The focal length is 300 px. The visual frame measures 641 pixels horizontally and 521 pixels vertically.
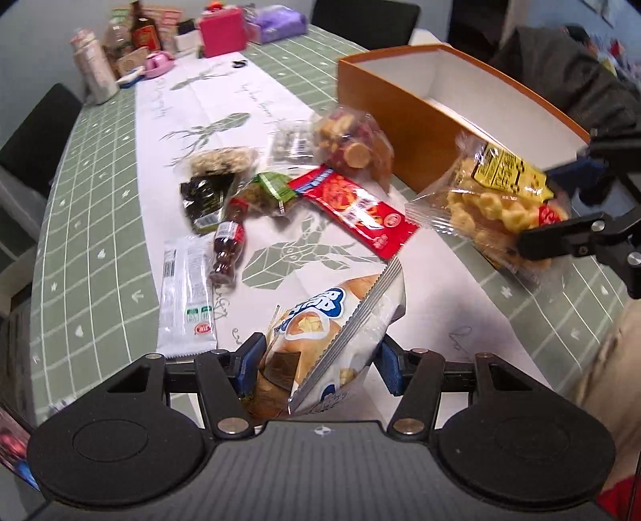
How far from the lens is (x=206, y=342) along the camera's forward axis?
255 millimetres

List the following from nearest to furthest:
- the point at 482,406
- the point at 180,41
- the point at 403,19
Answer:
the point at 482,406, the point at 403,19, the point at 180,41

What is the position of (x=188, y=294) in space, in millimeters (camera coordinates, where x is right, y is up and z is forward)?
(-132, -27, 277)

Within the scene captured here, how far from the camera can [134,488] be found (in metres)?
0.035

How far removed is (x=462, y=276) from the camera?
0.279 m

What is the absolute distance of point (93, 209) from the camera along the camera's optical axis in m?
0.358

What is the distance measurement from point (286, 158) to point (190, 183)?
4.93 inches

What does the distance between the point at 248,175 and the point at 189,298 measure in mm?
156

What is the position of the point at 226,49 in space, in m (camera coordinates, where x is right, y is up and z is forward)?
(-0.258, 0.591, 0.625)

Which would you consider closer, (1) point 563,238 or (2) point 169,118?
(1) point 563,238

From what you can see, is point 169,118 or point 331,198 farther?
point 169,118

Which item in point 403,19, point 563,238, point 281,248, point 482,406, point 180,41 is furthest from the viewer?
point 180,41

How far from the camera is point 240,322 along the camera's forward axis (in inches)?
10.44

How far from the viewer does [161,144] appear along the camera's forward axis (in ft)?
1.381

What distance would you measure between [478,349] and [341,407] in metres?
0.134

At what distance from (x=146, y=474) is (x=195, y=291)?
0.839 feet

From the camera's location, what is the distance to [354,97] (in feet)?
1.073

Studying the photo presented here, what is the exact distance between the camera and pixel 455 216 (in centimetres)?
14.3

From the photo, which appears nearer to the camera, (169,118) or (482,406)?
(482,406)

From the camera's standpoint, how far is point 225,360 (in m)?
0.106

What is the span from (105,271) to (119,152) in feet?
0.883

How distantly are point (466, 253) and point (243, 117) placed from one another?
1.288ft

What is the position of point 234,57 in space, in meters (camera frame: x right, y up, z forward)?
(-0.226, 0.545, 0.612)
